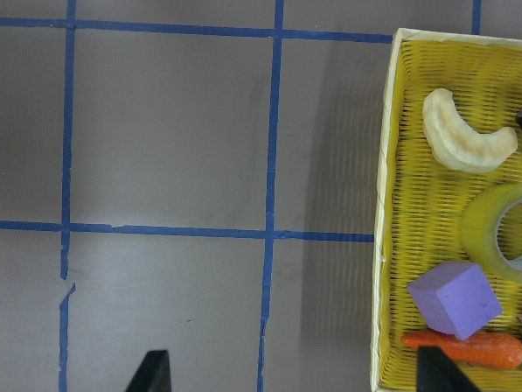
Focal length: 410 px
Operator: Is the separation between the tape and the tool tip below 20cm? Write 1 for yes and 0 for no.
Robot: 0
